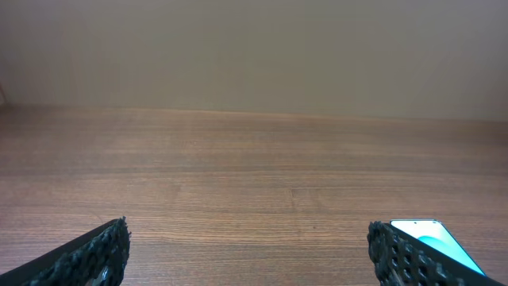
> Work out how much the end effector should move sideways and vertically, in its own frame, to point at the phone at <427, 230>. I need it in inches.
It's 8.5 inches to the right and 6.5 inches down.
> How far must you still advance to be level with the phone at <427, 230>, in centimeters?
Approx. 16.7 centimeters.
